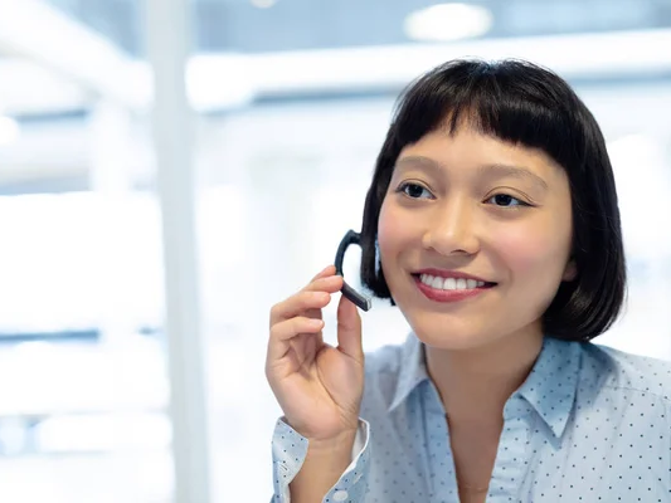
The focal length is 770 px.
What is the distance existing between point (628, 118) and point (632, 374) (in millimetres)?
1489

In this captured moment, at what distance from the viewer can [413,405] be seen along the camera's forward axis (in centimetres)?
120

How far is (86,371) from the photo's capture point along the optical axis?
2384 mm

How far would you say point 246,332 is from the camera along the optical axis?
240 cm

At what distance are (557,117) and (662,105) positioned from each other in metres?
1.55

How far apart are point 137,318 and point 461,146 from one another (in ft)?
5.58

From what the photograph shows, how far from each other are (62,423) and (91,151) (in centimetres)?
96

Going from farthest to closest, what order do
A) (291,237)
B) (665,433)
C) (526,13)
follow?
(291,237) > (526,13) > (665,433)

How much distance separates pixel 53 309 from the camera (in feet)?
8.23

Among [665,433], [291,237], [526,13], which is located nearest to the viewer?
[665,433]

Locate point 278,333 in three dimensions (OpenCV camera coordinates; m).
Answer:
(-0.08, 0.12, 1.08)

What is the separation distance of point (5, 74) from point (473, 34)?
1529 millimetres

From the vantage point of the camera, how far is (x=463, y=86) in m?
1.06

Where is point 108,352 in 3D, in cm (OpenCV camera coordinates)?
(-74, 33, 251)

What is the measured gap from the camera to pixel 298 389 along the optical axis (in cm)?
110

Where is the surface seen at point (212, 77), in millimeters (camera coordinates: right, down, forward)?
(-372, -526, 2324)

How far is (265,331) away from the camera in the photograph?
2473 millimetres

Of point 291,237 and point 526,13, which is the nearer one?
point 526,13

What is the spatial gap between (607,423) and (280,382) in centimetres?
47

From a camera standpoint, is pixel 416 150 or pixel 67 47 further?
pixel 67 47

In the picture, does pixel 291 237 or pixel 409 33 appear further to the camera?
pixel 291 237

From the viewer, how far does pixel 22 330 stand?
8.31ft

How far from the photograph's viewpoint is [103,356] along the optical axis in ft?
8.17
